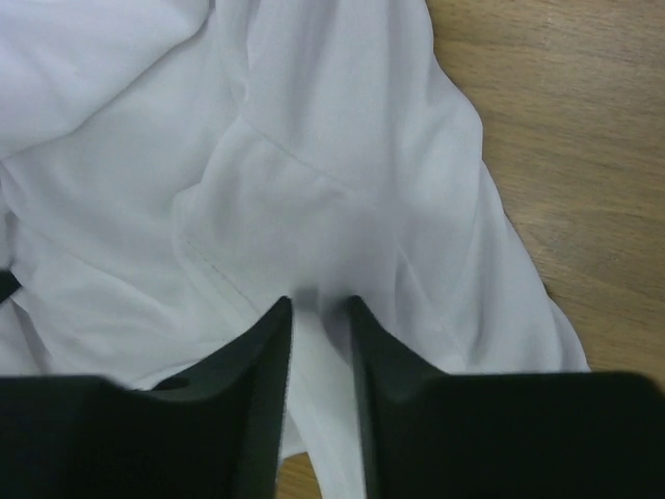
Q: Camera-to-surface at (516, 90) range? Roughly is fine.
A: The surface at (516, 90) sits about 13 cm away.
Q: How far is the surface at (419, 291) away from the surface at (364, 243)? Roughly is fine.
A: It comes to 3 cm.
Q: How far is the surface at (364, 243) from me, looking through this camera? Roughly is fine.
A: Approximately 15 cm.
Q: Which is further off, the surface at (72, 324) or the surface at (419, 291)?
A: My answer is the surface at (72, 324).
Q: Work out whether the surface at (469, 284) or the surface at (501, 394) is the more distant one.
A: It would be the surface at (469, 284).
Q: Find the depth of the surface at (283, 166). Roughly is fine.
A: 14 cm or so.
